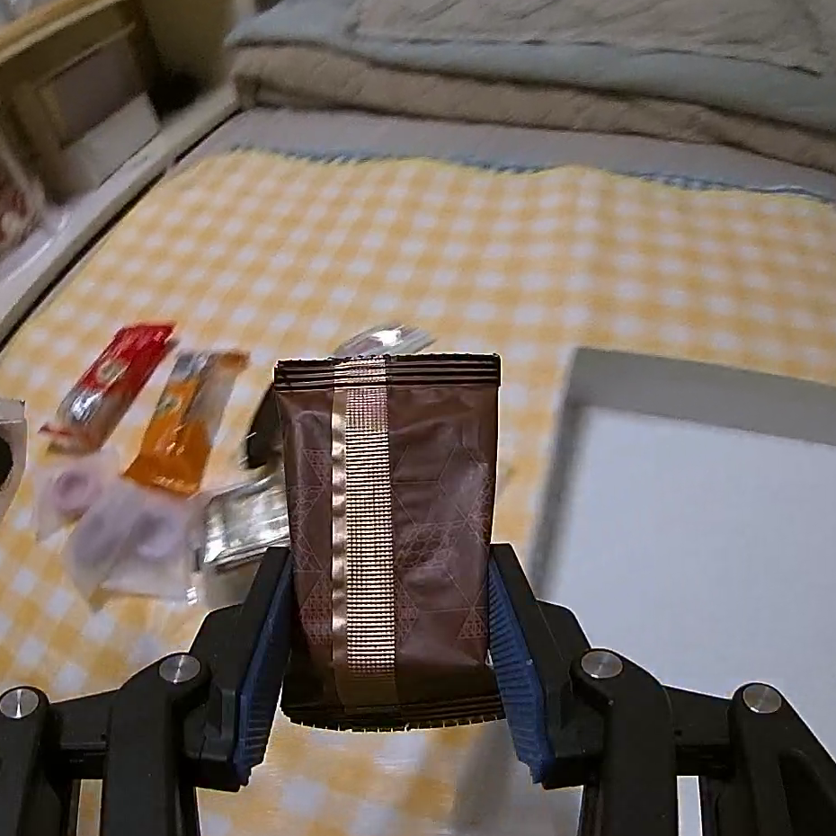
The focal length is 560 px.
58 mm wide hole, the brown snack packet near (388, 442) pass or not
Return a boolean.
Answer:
True
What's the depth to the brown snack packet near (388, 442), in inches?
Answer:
4.0 in.
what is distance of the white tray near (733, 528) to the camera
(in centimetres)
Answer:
26.8 cm.
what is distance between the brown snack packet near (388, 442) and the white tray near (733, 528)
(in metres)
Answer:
0.265 m.
